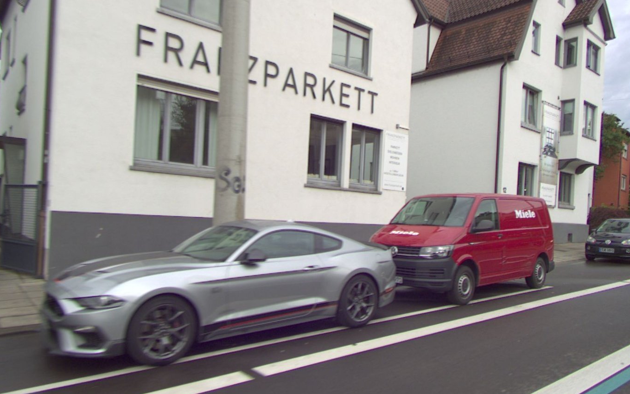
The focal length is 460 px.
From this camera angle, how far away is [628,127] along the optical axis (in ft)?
132

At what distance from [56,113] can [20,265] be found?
2889 mm

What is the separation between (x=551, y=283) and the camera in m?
10.3

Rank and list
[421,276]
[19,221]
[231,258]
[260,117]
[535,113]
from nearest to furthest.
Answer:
[231,258]
[421,276]
[19,221]
[260,117]
[535,113]

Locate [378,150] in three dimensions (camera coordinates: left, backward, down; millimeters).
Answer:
(-1932, -14087, -1354)

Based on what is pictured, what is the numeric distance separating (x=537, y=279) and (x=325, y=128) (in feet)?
20.7

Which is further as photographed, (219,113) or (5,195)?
(5,195)

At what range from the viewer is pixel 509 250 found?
8844 millimetres

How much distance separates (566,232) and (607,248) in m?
6.57

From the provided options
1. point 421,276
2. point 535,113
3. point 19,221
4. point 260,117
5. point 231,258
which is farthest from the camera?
point 535,113

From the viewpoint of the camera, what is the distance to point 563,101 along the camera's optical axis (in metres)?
21.9

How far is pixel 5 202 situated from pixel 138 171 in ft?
8.65

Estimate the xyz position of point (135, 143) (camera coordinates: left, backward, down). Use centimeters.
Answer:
(370, -934, -106)

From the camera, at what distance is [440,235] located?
7.79m

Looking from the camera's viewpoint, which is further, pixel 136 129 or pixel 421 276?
pixel 136 129

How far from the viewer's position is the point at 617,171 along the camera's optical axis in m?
41.2

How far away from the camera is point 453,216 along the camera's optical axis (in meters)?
8.43

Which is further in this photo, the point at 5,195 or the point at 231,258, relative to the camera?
the point at 5,195

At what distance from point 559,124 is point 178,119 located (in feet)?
56.2

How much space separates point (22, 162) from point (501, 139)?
1652cm

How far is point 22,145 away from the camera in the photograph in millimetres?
10761

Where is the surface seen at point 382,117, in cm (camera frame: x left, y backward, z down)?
(-200, -1392, -227)

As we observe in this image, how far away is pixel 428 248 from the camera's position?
25.7ft
